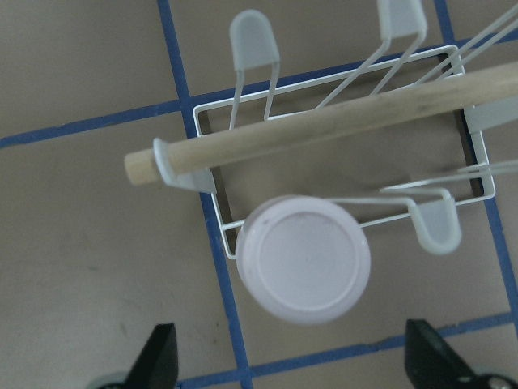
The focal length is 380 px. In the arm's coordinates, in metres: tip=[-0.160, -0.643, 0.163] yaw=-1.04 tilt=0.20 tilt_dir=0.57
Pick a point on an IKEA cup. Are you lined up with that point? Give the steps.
IKEA cup: pixel (304, 260)
Where the gripper would land: (287, 327)
Gap right in the picture ≈ 0.008 m
Gap up in the picture ≈ 0.029 m
Picture right, in the arm's axes = (cos(yaw), sin(yaw)) = (cos(-1.04), sin(-1.04)) = (0.506, -0.862)
Picture up, in the arm's axes = (-sin(yaw), cos(yaw)) = (0.862, 0.506)
Move = gap right · picture right + gap up · picture up = 0.008 · (0.506, -0.862) + 0.029 · (0.862, 0.506) = (0.029, 0.008) m
New position = tip + move = (-0.160, -0.643) + (0.029, 0.008) = (-0.131, -0.635) m
Distance to move = √(0.029² + 0.008²) = 0.030 m
Lined up (within 0.02 m)? 0.030 ≥ 0.02, so no
